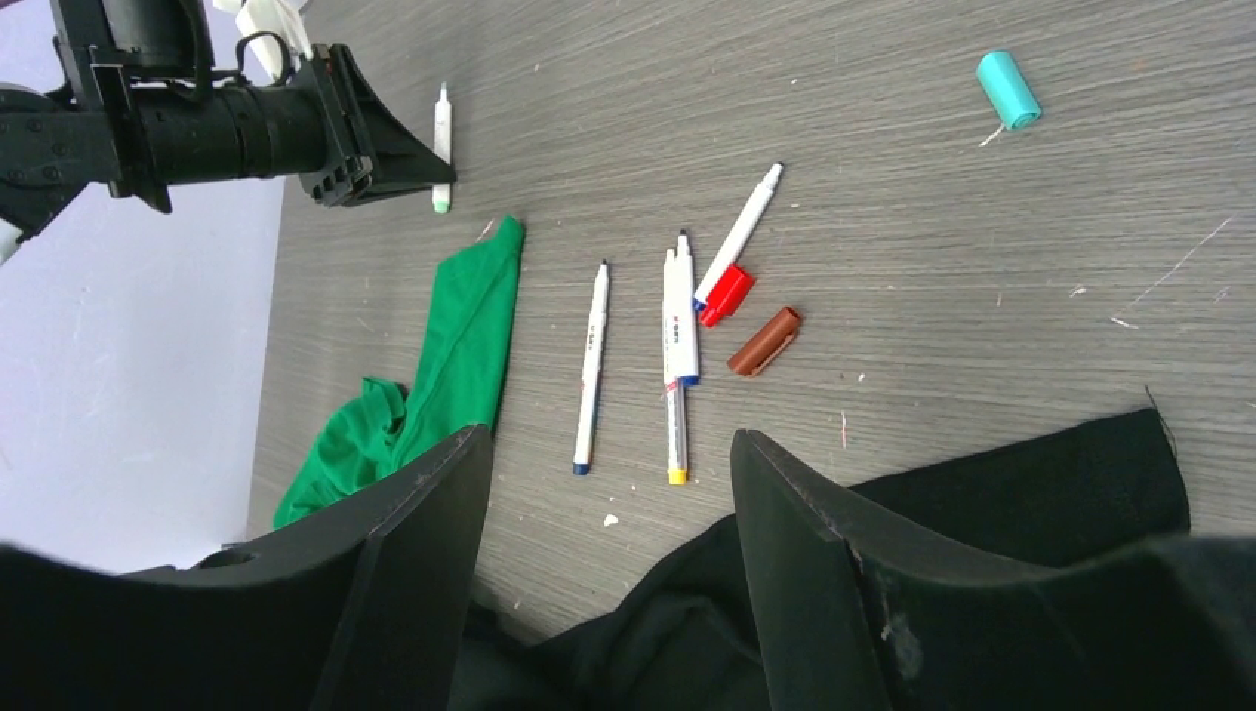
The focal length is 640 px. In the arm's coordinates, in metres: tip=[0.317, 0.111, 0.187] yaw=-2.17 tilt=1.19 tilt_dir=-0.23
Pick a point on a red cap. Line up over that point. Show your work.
Red cap: pixel (735, 285)
Where the gripper would land: (879, 455)
Gap right in the image: about -0.060 m
Gap up in the image: about 0.085 m
Image right, in the arm's axes = (cos(yaw), sin(yaw)) = (cos(-2.17), sin(-2.17)) = (-0.564, -0.826)
Image up, in the arm's axes = (-sin(yaw), cos(yaw)) = (0.826, -0.564)
Move = gap right * image right + gap up * image up = -0.060 * (-0.564, -0.826) + 0.085 * (0.826, -0.564) = (0.104, 0.002) m
Goal = tip + move = (0.317, 0.111) + (0.104, 0.002) = (0.421, 0.113) m
Distance to move = sqrt(0.104^2 + 0.002^2) = 0.104 m
Lined up to begin with (within 0.02 m)? 0.104 >= 0.02, so no
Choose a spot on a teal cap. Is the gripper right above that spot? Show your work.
Teal cap: pixel (1000, 77)
Where the gripper would land: (879, 455)
Gap right in the image: about 0.064 m
Gap up in the image: about 0.143 m
Image right, in the arm's axes = (cos(yaw), sin(yaw)) = (cos(-2.17), sin(-2.17)) = (-0.564, -0.826)
Image up, in the arm's axes = (-sin(yaw), cos(yaw)) = (0.826, -0.564)
Move = gap right * image right + gap up * image up = 0.064 * (-0.564, -0.826) + 0.143 * (0.826, -0.564) = (0.082, -0.134) m
Goal = tip + move = (0.317, 0.111) + (0.082, -0.134) = (0.399, -0.023) m
Distance to move = sqrt(0.082^2 + (-0.134)^2) = 0.157 m
Lined up (within 0.02 m)? 0.157 >= 0.02, so no
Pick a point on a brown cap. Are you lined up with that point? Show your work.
Brown cap: pixel (773, 336)
Where the gripper would land: (879, 455)
Gap right in the image: about -0.042 m
Gap up in the image: about 0.056 m
Image right, in the arm's axes = (cos(yaw), sin(yaw)) = (cos(-2.17), sin(-2.17)) = (-0.564, -0.826)
Image up, in the arm's axes = (-sin(yaw), cos(yaw)) = (0.826, -0.564)
Move = gap right * image right + gap up * image up = -0.042 * (-0.564, -0.826) + 0.056 * (0.826, -0.564) = (0.070, 0.003) m
Goal = tip + move = (0.317, 0.111) + (0.070, 0.003) = (0.387, 0.114) m
Distance to move = sqrt(0.070^2 + 0.003^2) = 0.070 m
Lined up (within 0.02 m)? 0.070 >= 0.02, so no
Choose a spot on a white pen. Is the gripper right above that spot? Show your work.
White pen: pixel (590, 374)
Where the gripper would land: (879, 455)
Gap right in the image: about -0.166 m
Gap up in the image: about 0.052 m
Image right, in the arm's axes = (cos(yaw), sin(yaw)) = (cos(-2.17), sin(-2.17)) = (-0.564, -0.826)
Image up, in the arm's axes = (-sin(yaw), cos(yaw)) = (0.826, -0.564)
Move = gap right * image right + gap up * image up = -0.166 * (-0.564, -0.826) + 0.052 * (0.826, -0.564) = (0.137, 0.108) m
Goal = tip + move = (0.317, 0.111) + (0.137, 0.108) = (0.454, 0.219) m
Distance to move = sqrt(0.137^2 + 0.108^2) = 0.174 m
Lined up (within 0.02 m)? 0.174 >= 0.02, so no
